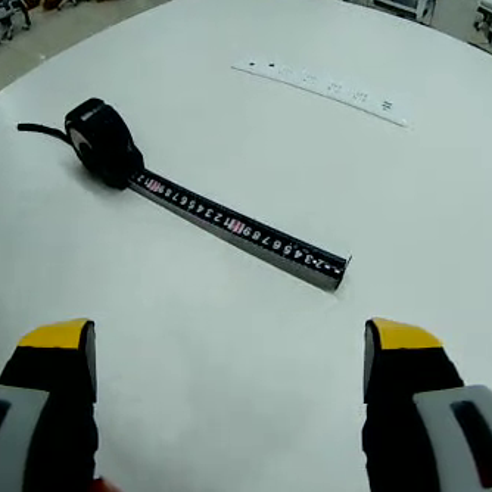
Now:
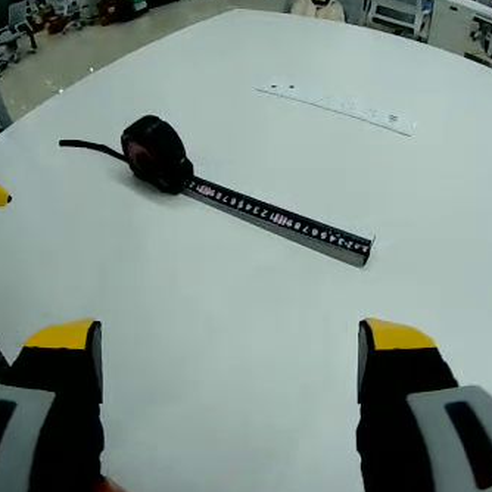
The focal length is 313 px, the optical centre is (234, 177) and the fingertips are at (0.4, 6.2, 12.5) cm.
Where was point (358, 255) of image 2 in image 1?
[329, 277]
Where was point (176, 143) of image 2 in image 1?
[121, 131]
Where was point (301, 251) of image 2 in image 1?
[261, 265]
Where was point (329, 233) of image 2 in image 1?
[294, 247]
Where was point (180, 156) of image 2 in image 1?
[127, 146]
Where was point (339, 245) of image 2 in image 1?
[306, 263]
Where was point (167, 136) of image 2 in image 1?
[110, 122]
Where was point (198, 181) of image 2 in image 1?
[147, 175]
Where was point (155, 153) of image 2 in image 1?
[96, 143]
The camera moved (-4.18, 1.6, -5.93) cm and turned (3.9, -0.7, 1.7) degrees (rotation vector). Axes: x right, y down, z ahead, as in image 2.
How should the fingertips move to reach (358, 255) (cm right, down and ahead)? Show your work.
Same point in image 1: (329, 277)
Lens distortion: large, but it has little effect on this depth
Corrected for the turn = (329, 277) rotated by (-3.9, 0.7, -1.7) degrees = (339, 298)
Shift in y = 298 - 255 = 43 px
Pixels from centre = 298 - 177 = 121 px
Depth = (focal length * move down - pixels from centre * move ahead) / shift = (313 * 1.6 - 121 * (-5.93)) / 43 = (500.8 - (-717.53)) / 43 = 1218.33 / 43 = 28.3 cm
Right of the camera ~ 12.2 cm
Down from the camera ~ 7.6 cm
From the fingertips = (right, down, depth) - fingertips = (12.2, 7.6, 28.3) - (0.4, 6.2, 12.5) = (11.8, 1.4, 15.8) cm
Between the fingers? no
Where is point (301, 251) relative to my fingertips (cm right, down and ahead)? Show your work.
Same point in image 1: (261, 265)
Lens distortion: small
Corrected for the turn = (261, 265) rotated by (-3.9, 0.7, -1.7) degrees = (268, 288)
Shift in y = 288 - 251 = 37 px
Pixels from centre = 288 - 177 = 111 px
Depth = (focal length * move down - pixels from centre * move ahead) / shift = (313 * 1.6 - 111 * (-5.93)) / 37 = (500.8 - (-658.23)) / 37 = 1159.03 / 37 = 31.3 cm
Right of the camera ~ 6.9 cm
Down from the camera ~ 7.7 cm
From the fingertips = (right, down, depth) - fingertips = (6.9, 7.7, 31.3) - (0.4, 6.2, 12.5) = (6.5, 1.5, 18.8) cm
Between the fingers? no
